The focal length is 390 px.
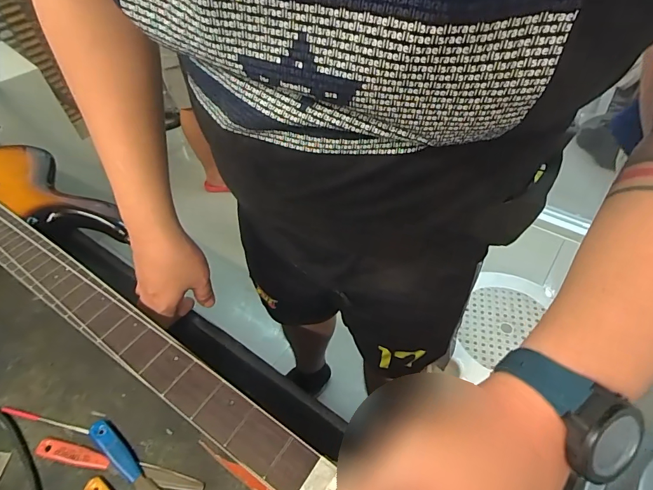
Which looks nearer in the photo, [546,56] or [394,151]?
[546,56]

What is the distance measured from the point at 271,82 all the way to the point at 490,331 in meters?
0.767

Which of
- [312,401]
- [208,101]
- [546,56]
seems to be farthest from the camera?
[312,401]

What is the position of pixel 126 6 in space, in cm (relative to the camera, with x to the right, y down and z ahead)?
(-11.8, -14.1, 22.9)

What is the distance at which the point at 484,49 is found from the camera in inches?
6.49

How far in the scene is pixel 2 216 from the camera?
0.576 meters

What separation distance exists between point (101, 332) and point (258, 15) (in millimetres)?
380

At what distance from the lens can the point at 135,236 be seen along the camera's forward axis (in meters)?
0.425

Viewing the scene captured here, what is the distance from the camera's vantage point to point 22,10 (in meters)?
1.869

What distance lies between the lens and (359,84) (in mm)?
195

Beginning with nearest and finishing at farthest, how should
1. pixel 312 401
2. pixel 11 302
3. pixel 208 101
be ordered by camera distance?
1. pixel 208 101
2. pixel 312 401
3. pixel 11 302

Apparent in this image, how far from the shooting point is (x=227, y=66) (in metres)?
0.222

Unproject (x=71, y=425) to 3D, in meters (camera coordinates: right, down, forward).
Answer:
(-0.282, 0.200, 0.424)

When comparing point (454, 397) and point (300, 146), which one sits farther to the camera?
point (300, 146)

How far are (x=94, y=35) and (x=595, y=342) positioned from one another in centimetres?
45.5

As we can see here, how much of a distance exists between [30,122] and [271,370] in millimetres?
1249

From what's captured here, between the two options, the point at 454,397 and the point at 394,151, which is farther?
the point at 394,151

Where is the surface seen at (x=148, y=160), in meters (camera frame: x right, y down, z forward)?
(-0.185, -0.088, 0.404)

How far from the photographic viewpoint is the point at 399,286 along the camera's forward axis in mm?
476

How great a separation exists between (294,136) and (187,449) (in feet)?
1.128

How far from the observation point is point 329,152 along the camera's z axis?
0.900 feet

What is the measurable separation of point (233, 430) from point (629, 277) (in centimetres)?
32.3

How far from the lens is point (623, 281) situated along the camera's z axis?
22.3cm
